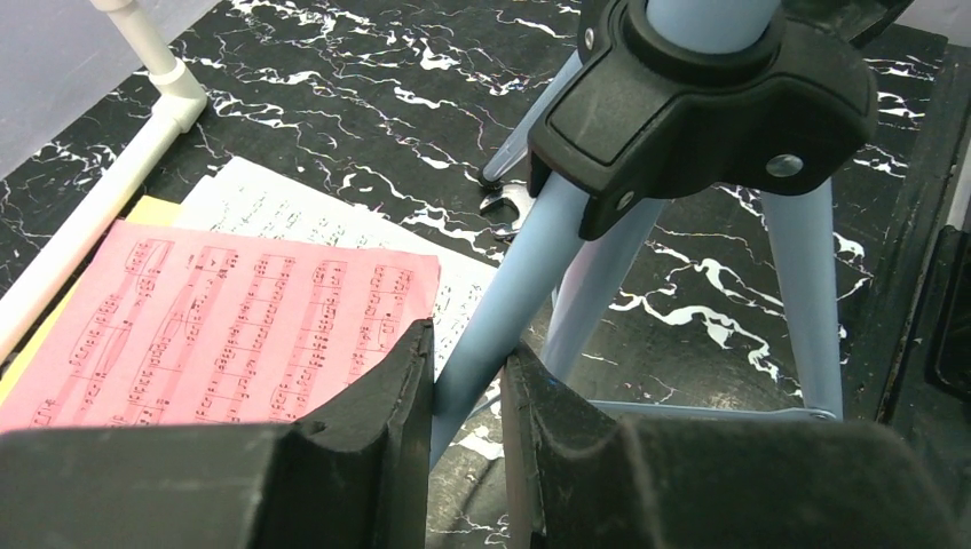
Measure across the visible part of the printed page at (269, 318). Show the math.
True size ≈ 29.7 cm
Endpoints: (54, 327), (431, 312)
Size in the image = √((431 − 54)² + (327 − 312)²) = 377 px
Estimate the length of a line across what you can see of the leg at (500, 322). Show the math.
True size ≈ 1.3 cm
Endpoints: (476, 309), (520, 334)
Size in the image = √((520 − 476)² + (334 − 309)²) = 51 px
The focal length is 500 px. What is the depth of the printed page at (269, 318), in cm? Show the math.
Distance = focal length × true size ÷ size in the image = 500 × 29.7 ÷ 377 = 39.4 cm
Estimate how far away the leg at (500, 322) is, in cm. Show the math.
Distance = focal length × true size ÷ size in the image = 500 × 1.3 ÷ 51 = 12.7 cm
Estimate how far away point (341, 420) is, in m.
0.079
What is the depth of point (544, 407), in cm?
8.6
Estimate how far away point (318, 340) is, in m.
0.361
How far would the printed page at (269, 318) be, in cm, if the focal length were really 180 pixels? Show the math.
Distance = focal length × true size ÷ size in the image = 180 × 29.7 ÷ 377 = 14.2 cm
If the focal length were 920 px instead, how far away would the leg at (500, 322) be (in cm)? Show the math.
Distance = focal length × true size ÷ size in the image = 920 × 1.3 ÷ 51 = 23.5 cm
